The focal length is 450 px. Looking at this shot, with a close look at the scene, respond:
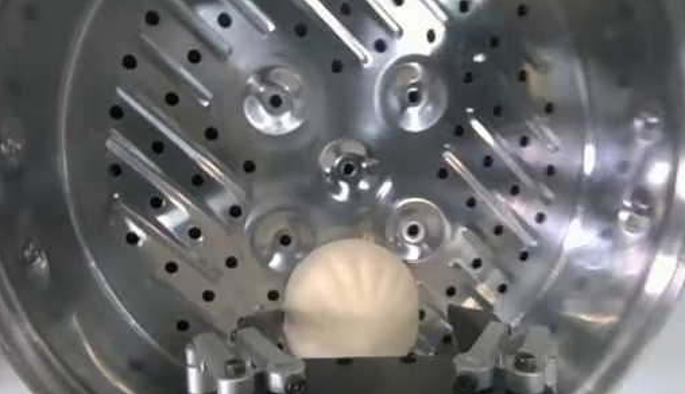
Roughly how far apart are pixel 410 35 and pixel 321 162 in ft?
0.26

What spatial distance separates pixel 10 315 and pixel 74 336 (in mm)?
33

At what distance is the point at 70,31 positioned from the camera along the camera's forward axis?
0.20 m

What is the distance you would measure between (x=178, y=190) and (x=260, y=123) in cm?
5.4

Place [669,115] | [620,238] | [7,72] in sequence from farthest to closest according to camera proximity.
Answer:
[620,238], [669,115], [7,72]

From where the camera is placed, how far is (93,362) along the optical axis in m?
0.19

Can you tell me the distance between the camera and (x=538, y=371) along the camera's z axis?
0.480 feet

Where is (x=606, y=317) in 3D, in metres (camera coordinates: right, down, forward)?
(0.133, 0.061, 0.216)

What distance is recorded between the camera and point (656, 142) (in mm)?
205

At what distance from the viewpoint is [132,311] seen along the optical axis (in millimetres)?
230

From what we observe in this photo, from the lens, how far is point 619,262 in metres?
0.22

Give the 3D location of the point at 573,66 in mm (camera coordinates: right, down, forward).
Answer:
(128, -72, 245)

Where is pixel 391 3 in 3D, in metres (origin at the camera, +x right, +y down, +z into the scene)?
(0.025, -0.098, 0.230)

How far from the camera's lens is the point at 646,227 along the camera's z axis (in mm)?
208

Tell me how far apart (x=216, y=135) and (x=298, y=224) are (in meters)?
0.06

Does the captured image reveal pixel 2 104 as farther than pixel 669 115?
No

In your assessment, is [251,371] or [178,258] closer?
[251,371]

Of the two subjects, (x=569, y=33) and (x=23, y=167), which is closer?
(x=23, y=167)

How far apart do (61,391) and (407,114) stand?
0.647 ft

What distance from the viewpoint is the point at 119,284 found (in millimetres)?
227

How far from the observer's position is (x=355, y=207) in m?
0.24

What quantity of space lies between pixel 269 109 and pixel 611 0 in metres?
0.17

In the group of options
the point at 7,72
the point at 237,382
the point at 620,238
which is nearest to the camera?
the point at 237,382
